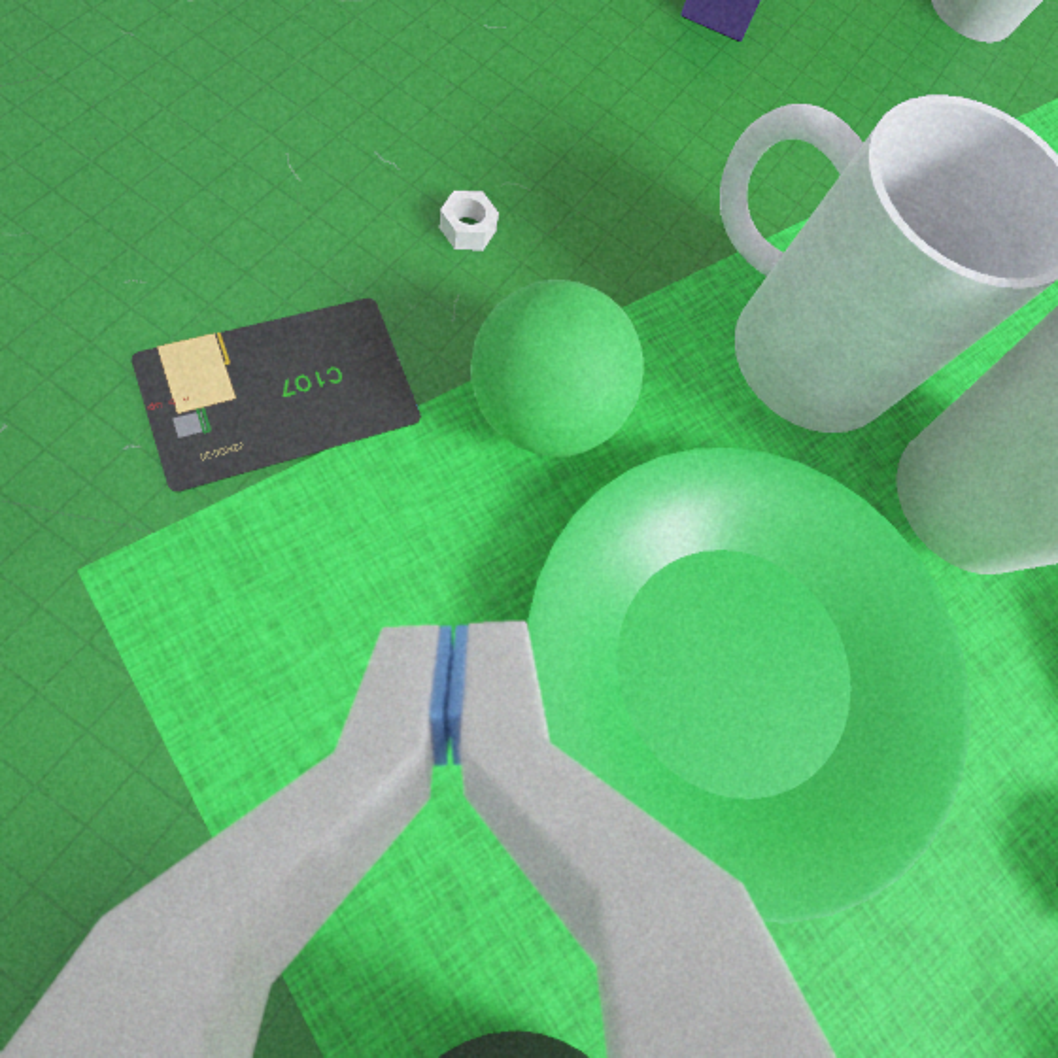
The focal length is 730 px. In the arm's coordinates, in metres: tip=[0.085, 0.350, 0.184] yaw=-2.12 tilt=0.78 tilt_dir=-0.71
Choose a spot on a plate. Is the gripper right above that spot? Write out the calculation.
Plate: at (756, 673)
Where the gripper would land if it went straight down: (430, 709)
Offset right in the picture ≈ 0.109 m
Offset up in the picture ≈ 0.008 m
Picture right, in the arm's axes = (cos(yaw), sin(yaw)) = (cos(-2.12), sin(-2.12)) = (-0.522, -0.853)
Picture up, in the arm's axes = (-sin(yaw), cos(yaw)) = (0.853, -0.522)
Move = offset right × picture right + offset up × picture up = 0.109 × (-0.522, -0.853) + 0.008 × (0.853, -0.522) = (-0.050, -0.097) m
Goal = tip + move = (0.085, 0.350) + (-0.050, -0.097) = (0.035, 0.253) m
Length of the move = √((-0.050)² + (-0.097)²) = 0.109 m
Lined up (within 0.02 m)? 0.109 ≥ 0.02, so no
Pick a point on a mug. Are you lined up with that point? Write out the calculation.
Mug: at (866, 267)
Where the gripper would land if it went straight down: (430, 709)
Offset right in the picture ≈ 0.126 m
Offset up in the picture ≈ 0.117 m
Picture right, in the arm's axes = (cos(yaw), sin(yaw)) = (cos(-2.12), sin(-2.12)) = (-0.522, -0.853)
Picture up, in the arm's axes = (-sin(yaw), cos(yaw)) = (0.853, -0.522)
Move = offset right × picture right + offset up × picture up = 0.126 × (-0.522, -0.853) + 0.117 × (0.853, -0.522) = (0.034, -0.169) m
Goal = tip + move = (0.085, 0.350) + (0.034, -0.169) = (0.119, 0.181) m
Length of the move = √(0.034² + (-0.169)²) = 0.172 m
Lined up (within 0.02 m)? 0.172 ≥ 0.02, so no
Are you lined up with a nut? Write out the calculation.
Nut: at (473, 210)
Where the gripper would land if it went straight down: (430, 709)
Offset right in the picture ≈ 0.018 m
Offset up in the picture ≈ 0.191 m
Picture right, in the arm's axes = (cos(yaw), sin(yaw)) = (cos(-2.12), sin(-2.12)) = (-0.522, -0.853)
Picture up, in the arm's axes = (-sin(yaw), cos(yaw)) = (0.853, -0.522)
Move = offset right × picture right + offset up × picture up = 0.018 × (-0.522, -0.853) + 0.191 × (0.853, -0.522) = (0.154, -0.115) m
Goal = tip + move = (0.085, 0.350) + (0.154, -0.115) = (0.239, 0.235) m
Length of the move = √(0.154² + (-0.115)²) = 0.192 m
Lined up (within 0.02 m)? 0.192 ≥ 0.02, so no
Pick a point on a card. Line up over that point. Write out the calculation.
Card: at (273, 392)
Where the gripper would land if it went straight down: (430, 709)
Offset right in the picture ≈ -0.054 m
Offset up in the picture ≈ 0.109 m
Picture right, in the arm's axes = (cos(yaw), sin(yaw)) = (cos(-2.12), sin(-2.12)) = (-0.522, -0.853)
Picture up, in the arm's axes = (-sin(yaw), cos(yaw)) = (0.853, -0.522)
Move = offset right × picture right + offset up × picture up = -0.054 × (-0.522, -0.853) + 0.109 × (0.853, -0.522) = (0.121, -0.011) m
Goal = tip + move = (0.085, 0.350) + (0.121, -0.011) = (0.206, 0.339) m
Length of the move = √(0.121² + (-0.011)²) = 0.121 m
Lined up to begin with (within 0.02 m)? 0.121 ≥ 0.02, so no
